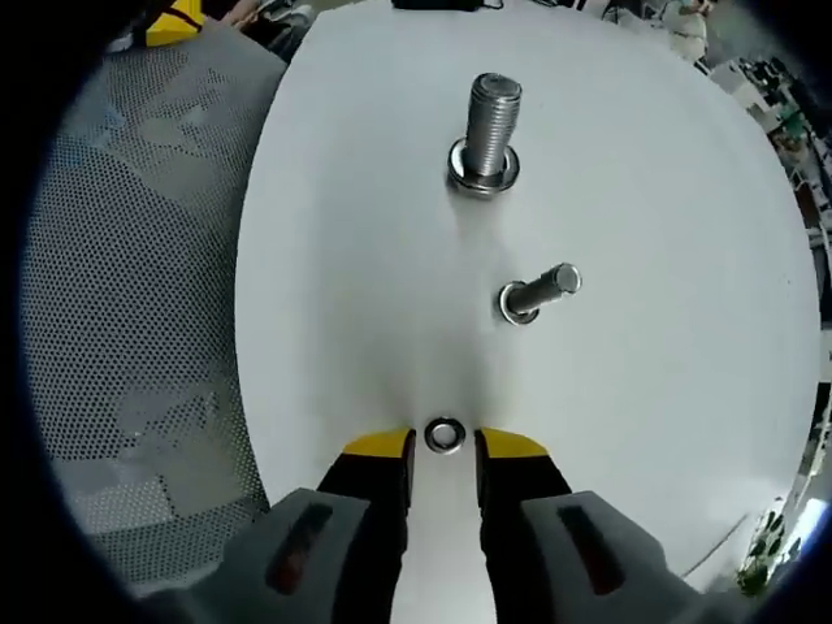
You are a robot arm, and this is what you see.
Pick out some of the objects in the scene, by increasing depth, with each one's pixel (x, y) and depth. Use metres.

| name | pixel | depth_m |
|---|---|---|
| yellow plastic object | [382, 443] | 0.089 |
| yellow plastic object | [499, 443] | 0.089 |
| silver metal bolt | [519, 302] | 0.110 |
| silver metal bolt | [482, 163] | 0.112 |
| small metal nut | [443, 436] | 0.123 |

